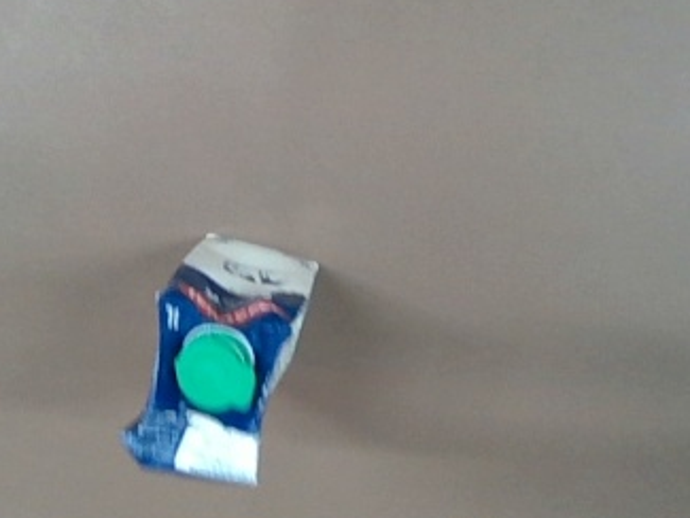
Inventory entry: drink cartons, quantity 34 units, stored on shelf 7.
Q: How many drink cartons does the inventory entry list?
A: The entry lists 34 units of drink cartons.
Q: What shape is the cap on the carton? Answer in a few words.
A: Round
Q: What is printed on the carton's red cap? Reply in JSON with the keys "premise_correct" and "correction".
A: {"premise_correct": false, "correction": "The cap on the carton is green, not red, and no print can be seen on it."}
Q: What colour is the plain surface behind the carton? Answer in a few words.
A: Greyish brown
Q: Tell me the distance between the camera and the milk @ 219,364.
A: The depth is 332 millimeters.
